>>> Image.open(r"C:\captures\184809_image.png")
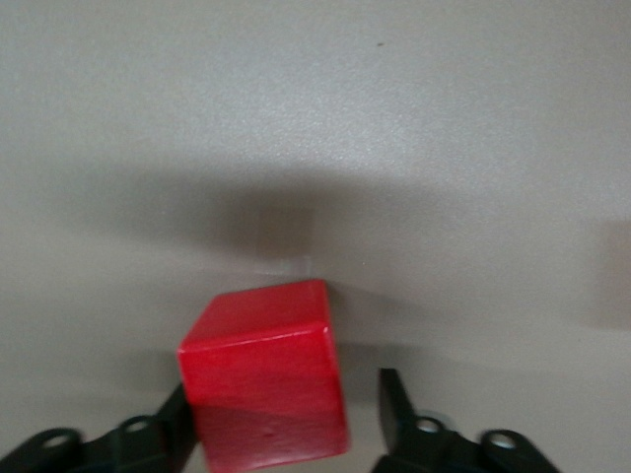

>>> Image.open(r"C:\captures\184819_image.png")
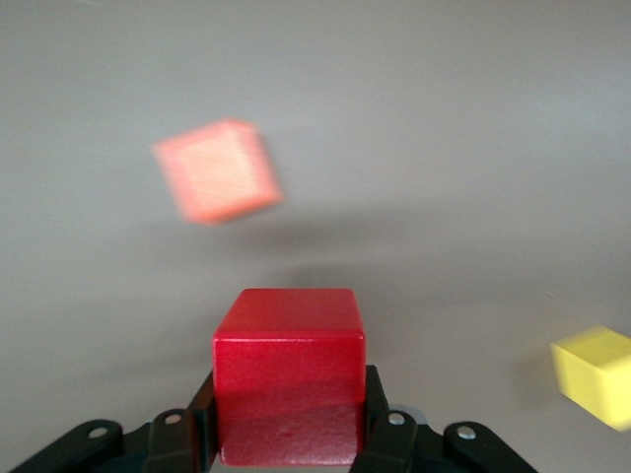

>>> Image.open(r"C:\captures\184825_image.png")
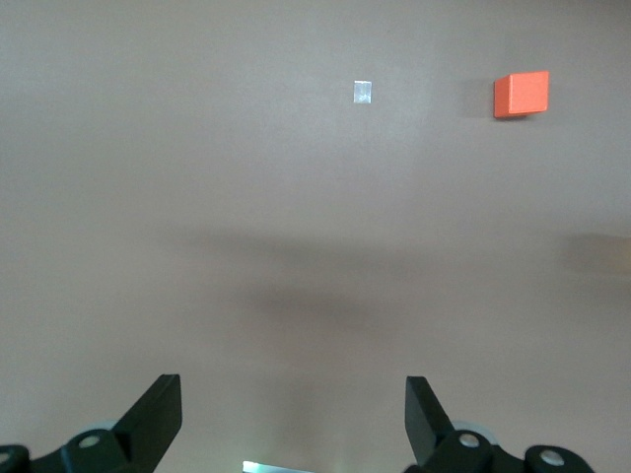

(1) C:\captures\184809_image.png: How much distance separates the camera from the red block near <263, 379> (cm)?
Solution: 12.4 centimeters.
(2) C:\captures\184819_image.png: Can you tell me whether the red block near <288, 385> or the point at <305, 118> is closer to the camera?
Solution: The red block near <288, 385>.
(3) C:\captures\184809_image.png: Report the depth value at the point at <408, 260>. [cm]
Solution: 17.4 centimeters.
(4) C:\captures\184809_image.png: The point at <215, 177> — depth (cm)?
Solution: 16.5 centimeters.
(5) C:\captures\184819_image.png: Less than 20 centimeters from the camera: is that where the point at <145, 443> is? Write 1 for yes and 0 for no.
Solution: 1
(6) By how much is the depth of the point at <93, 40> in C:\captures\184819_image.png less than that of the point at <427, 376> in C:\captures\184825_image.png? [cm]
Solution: 37.8 centimeters.
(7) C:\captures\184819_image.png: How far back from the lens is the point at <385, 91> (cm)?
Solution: 28.3 centimeters.
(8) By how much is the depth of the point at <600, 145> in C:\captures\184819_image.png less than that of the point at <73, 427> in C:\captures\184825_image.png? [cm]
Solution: 37.5 centimeters.
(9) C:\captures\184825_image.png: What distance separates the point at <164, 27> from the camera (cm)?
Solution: 53.8 centimeters.
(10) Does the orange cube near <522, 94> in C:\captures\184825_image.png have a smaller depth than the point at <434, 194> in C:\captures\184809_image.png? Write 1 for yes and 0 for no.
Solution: 0
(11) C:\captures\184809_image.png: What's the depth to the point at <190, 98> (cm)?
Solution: 15.8 centimeters.
